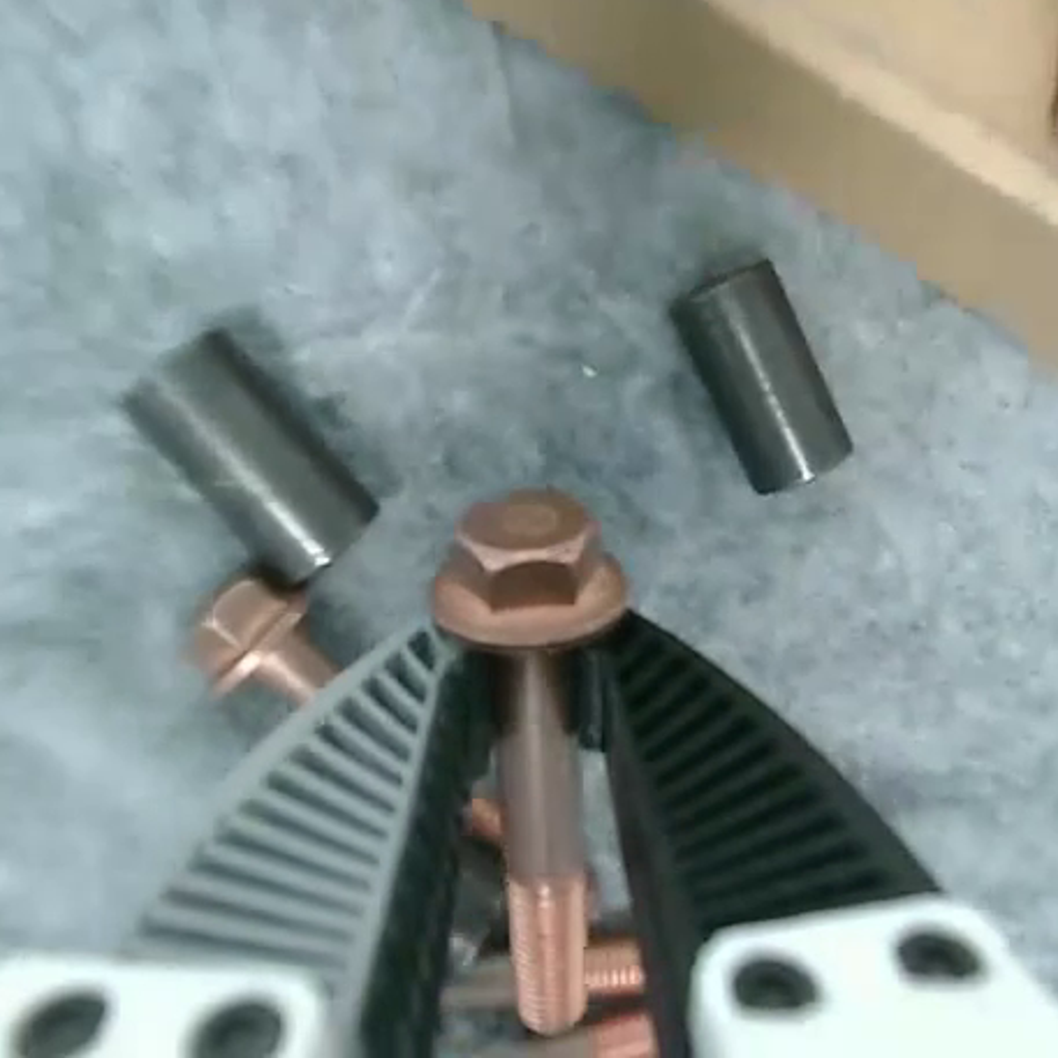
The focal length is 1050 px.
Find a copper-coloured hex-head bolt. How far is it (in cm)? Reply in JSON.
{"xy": [246, 630], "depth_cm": 14.3}
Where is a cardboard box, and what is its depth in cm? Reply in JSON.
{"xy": [910, 49], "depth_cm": 17.3}
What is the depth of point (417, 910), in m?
0.090
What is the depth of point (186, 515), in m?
0.155
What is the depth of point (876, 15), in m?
0.171
